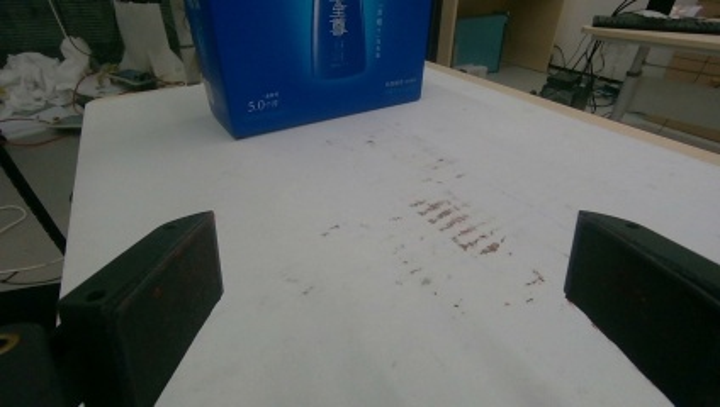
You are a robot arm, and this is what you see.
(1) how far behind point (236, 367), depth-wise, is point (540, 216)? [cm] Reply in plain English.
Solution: The gap is 9.9 cm.
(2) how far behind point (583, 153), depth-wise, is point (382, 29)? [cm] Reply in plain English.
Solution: The gap is 7.6 cm.
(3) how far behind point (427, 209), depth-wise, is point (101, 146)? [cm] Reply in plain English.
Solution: The gap is 13.0 cm.
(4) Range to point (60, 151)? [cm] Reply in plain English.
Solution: It's roughly 236.3 cm from the lens.
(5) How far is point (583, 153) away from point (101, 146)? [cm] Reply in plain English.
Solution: My estimate is 54.9 cm.
